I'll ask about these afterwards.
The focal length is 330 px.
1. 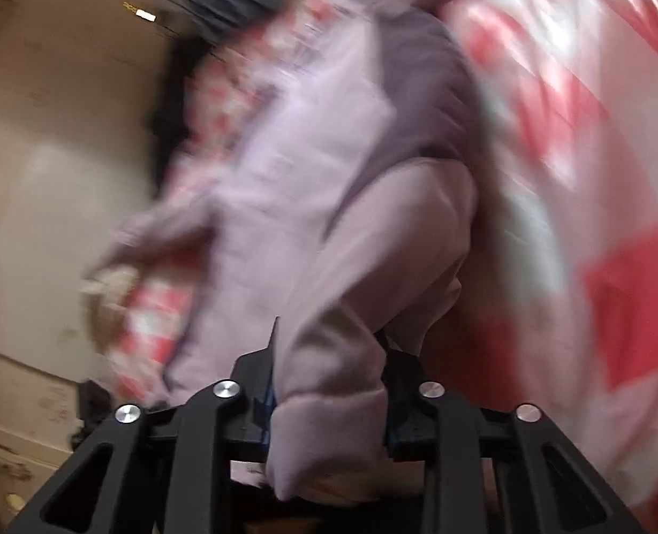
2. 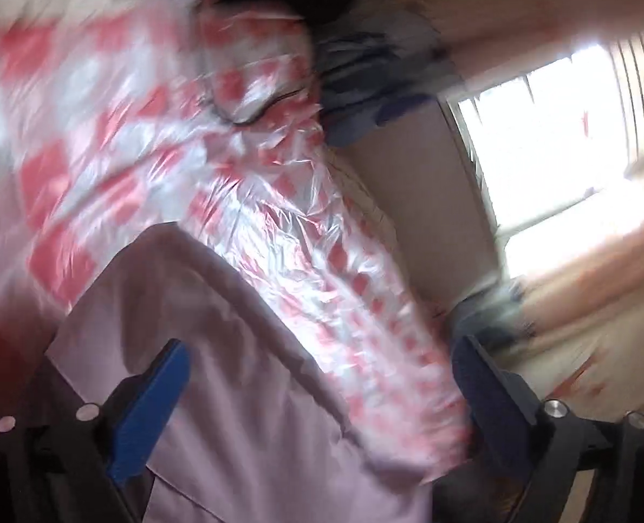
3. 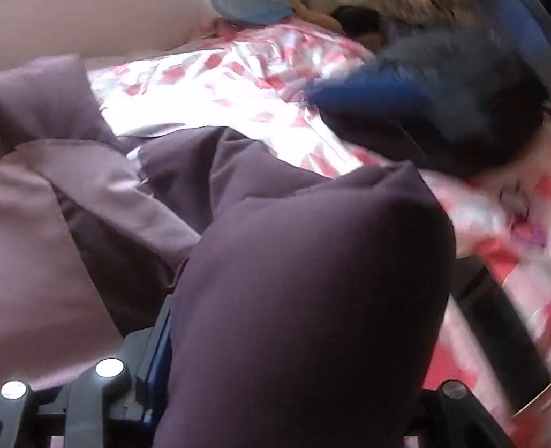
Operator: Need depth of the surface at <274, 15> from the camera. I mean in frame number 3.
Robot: Around 1040 millimeters.
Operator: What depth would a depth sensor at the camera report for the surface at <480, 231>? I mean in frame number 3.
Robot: The camera is 329 millimeters from the surface at <480, 231>.
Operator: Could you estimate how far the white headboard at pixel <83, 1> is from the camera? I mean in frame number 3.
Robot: That's 757 millimeters.
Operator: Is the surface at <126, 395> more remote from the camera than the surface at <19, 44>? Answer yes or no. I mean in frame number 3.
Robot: no
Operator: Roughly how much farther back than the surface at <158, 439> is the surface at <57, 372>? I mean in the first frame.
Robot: 689 millimeters.
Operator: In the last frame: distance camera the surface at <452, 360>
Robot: The surface at <452, 360> sits about 225 millimeters away.
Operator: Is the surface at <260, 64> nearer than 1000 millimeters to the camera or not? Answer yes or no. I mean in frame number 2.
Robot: yes
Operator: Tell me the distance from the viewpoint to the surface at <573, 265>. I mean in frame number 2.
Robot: Close to 1208 millimeters.
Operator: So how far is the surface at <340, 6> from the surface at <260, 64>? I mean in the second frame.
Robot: That's roughly 402 millimeters.
